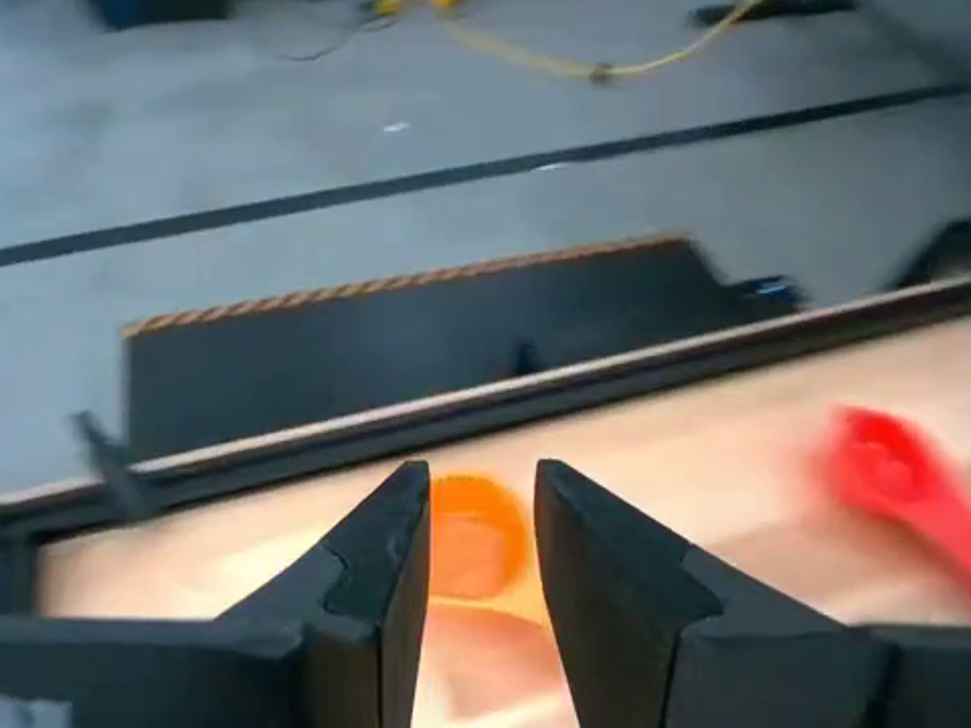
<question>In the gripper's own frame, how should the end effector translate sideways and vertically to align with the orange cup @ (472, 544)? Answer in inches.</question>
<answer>0.8 to the right; 6.3 down</answer>
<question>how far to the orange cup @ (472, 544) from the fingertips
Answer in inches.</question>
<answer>10.6</answer>
